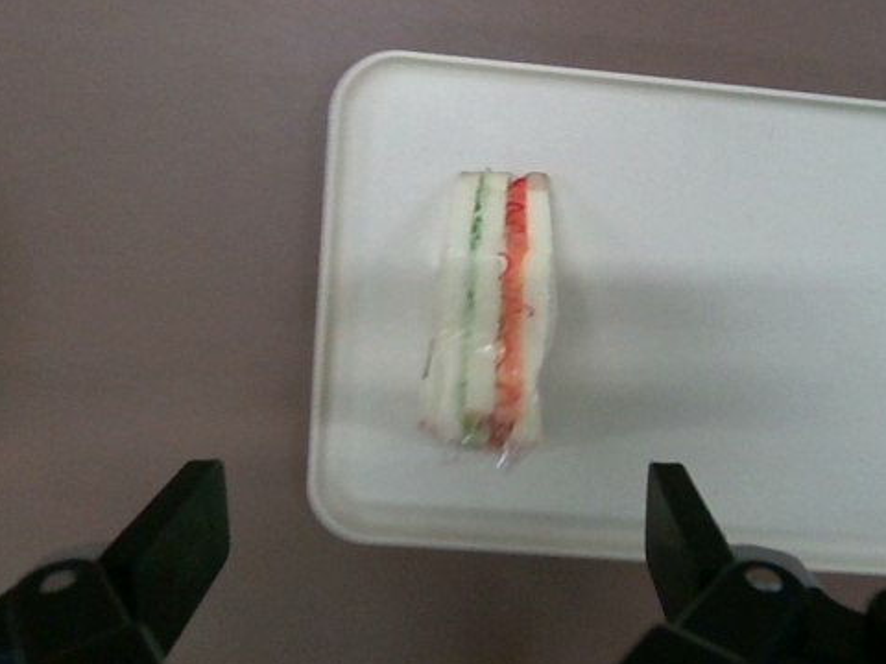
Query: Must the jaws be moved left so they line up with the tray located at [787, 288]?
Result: no
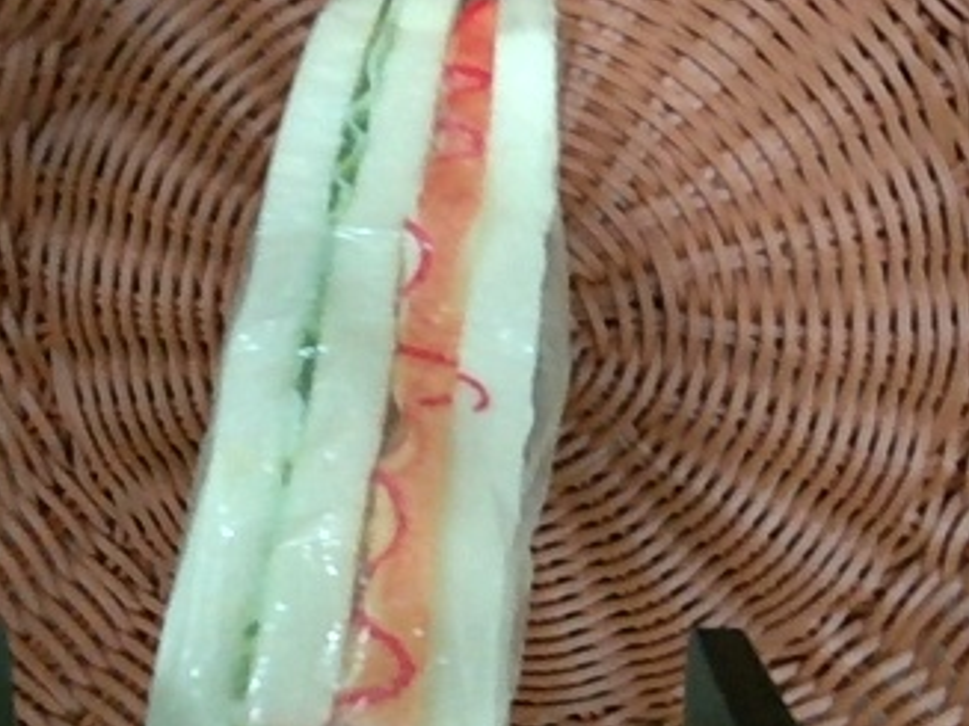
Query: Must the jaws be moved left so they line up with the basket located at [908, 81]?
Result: no
